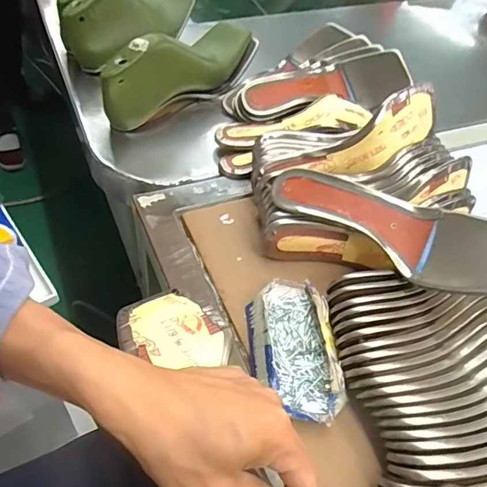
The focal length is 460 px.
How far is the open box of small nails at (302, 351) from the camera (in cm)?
42.1
